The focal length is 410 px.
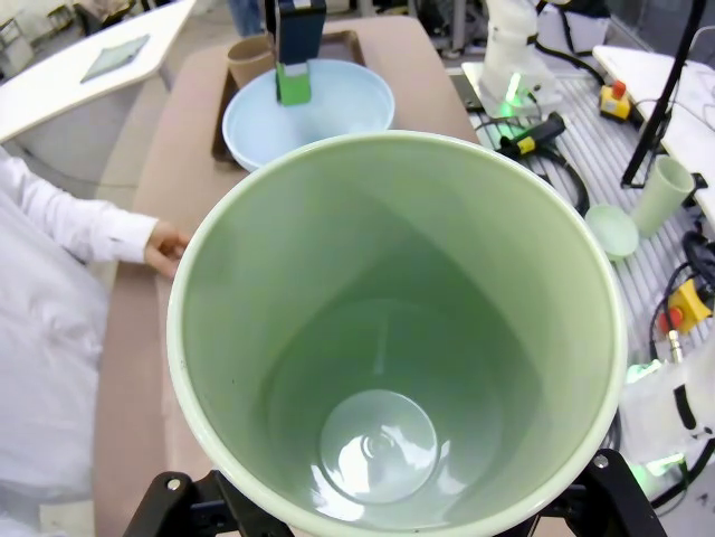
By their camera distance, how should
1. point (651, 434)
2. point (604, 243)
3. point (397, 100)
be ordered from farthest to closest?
point (397, 100) > point (604, 243) > point (651, 434)

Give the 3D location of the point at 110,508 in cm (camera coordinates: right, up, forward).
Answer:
(-31.0, -29.2, 38.1)

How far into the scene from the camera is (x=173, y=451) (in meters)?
0.421

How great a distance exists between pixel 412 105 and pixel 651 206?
1.609 feet

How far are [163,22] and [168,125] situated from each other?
0.740 metres

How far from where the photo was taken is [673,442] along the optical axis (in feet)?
1.239

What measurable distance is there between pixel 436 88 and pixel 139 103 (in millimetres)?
2540

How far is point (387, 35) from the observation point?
0.840 m

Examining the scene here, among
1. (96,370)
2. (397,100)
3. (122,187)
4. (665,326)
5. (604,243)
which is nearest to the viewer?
(96,370)

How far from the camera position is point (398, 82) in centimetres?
73.1

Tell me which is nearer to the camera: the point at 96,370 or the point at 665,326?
the point at 96,370

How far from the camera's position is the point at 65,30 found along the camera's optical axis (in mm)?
3598

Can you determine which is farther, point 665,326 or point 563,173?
point 563,173

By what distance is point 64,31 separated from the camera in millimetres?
3581

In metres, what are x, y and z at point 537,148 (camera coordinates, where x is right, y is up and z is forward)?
(0.394, 0.276, 0.798)

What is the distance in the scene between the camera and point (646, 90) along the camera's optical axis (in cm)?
82.2

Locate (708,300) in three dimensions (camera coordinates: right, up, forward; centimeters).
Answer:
(60.5, -4.4, 50.8)

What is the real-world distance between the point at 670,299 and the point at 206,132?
0.906 metres

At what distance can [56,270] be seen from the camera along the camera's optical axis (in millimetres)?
448

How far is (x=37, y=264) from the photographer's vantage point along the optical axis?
0.411m

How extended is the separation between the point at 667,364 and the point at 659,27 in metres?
3.517

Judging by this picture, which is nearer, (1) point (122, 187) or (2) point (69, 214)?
(2) point (69, 214)

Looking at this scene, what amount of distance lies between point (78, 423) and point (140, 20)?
145.7 centimetres
